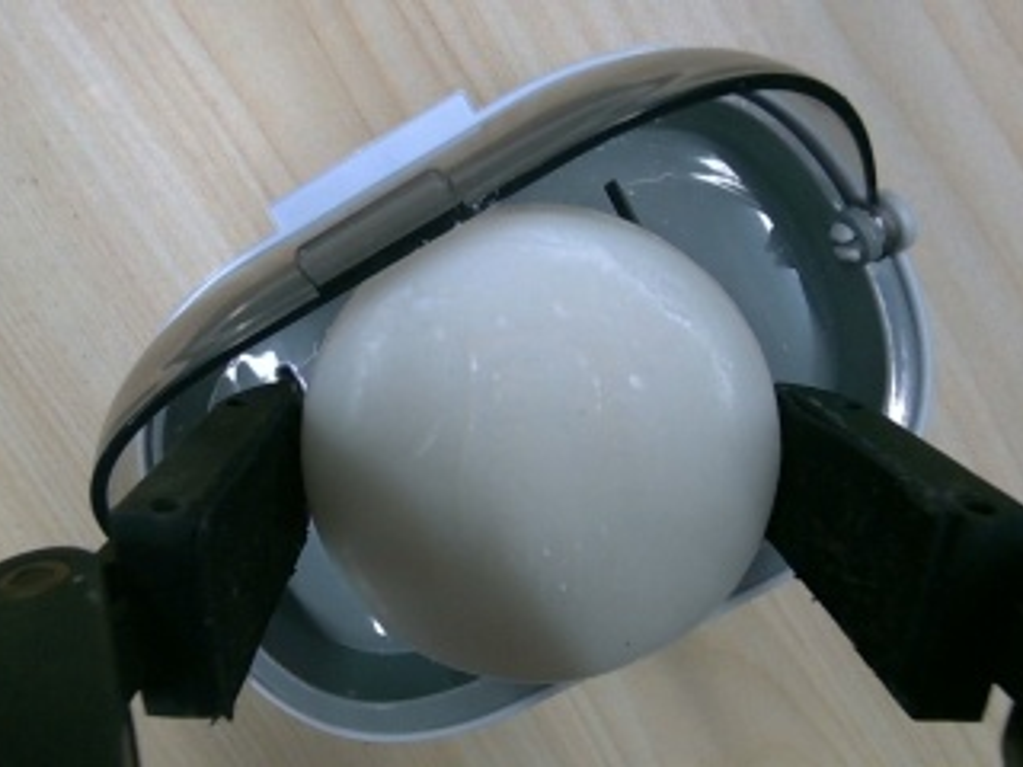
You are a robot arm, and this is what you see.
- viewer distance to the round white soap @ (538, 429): 75 millimetres.
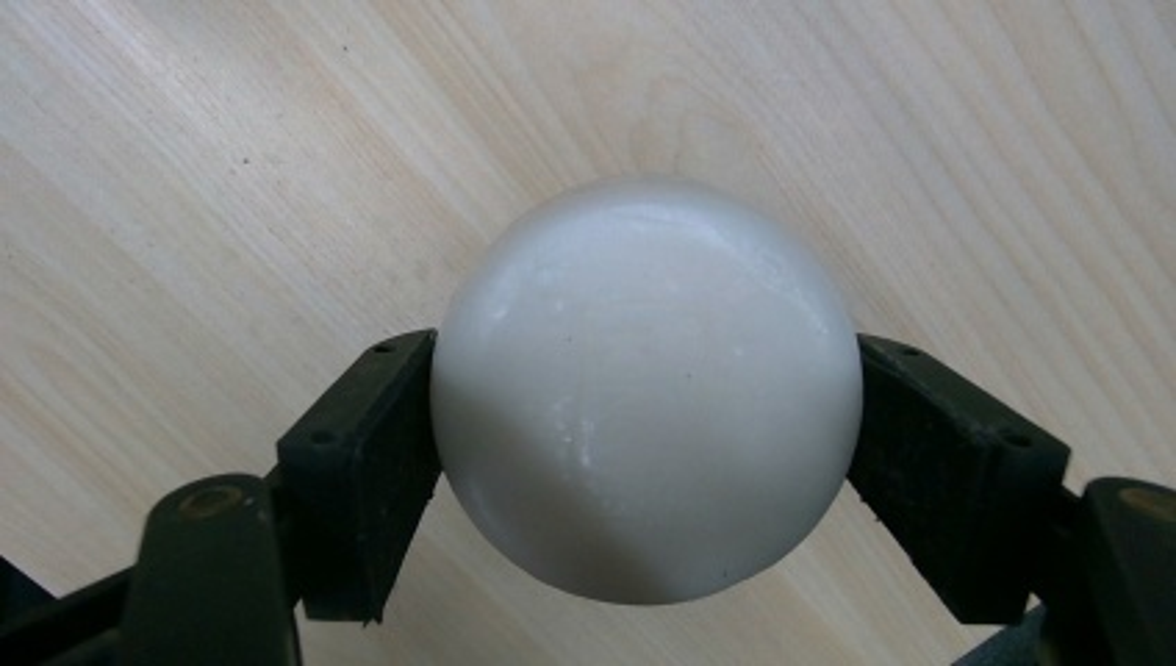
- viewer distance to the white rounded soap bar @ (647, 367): 73 millimetres.
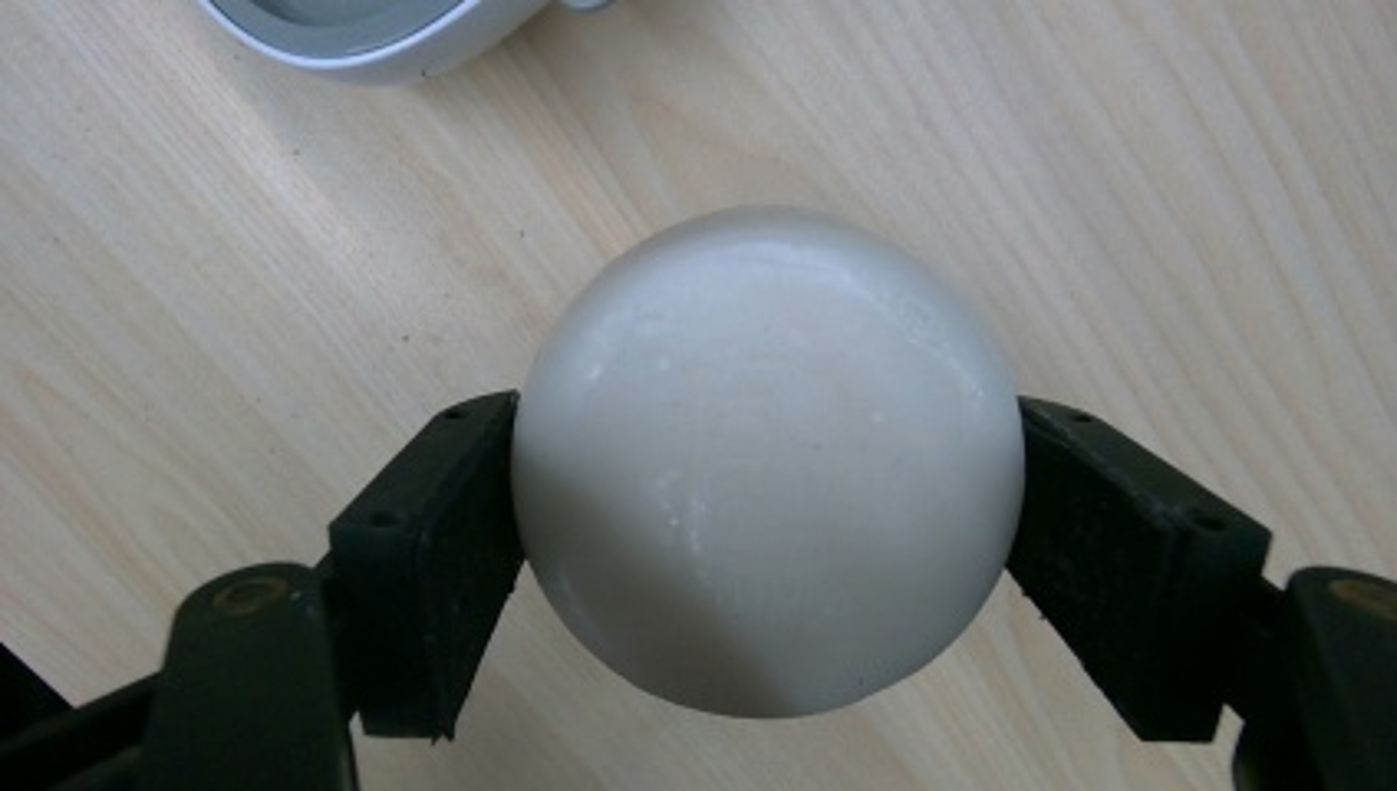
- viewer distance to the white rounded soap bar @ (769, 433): 75 millimetres.
